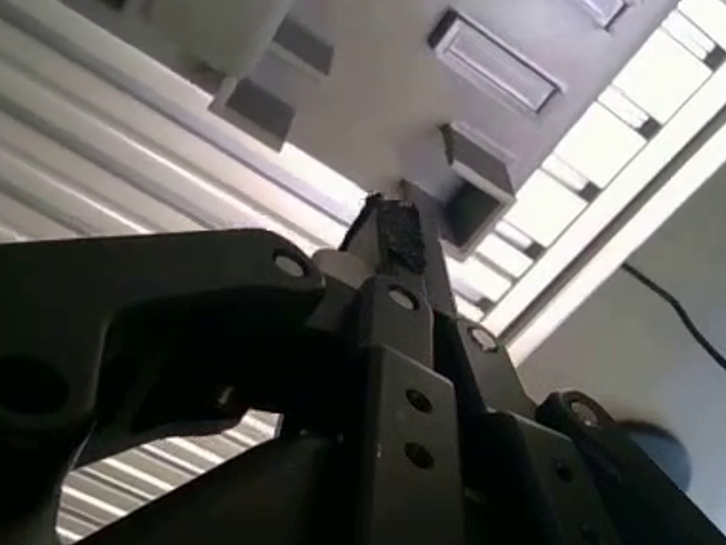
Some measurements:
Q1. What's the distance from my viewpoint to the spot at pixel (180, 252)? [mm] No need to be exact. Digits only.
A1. 98

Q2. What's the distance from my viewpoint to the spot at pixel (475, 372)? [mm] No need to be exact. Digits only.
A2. 112

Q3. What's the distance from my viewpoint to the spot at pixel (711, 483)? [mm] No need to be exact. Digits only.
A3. 1627

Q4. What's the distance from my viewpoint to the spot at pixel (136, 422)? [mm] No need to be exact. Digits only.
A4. 94

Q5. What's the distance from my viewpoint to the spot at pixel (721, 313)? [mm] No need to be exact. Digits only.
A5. 1381

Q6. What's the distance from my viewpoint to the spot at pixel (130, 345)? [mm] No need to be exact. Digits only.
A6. 89

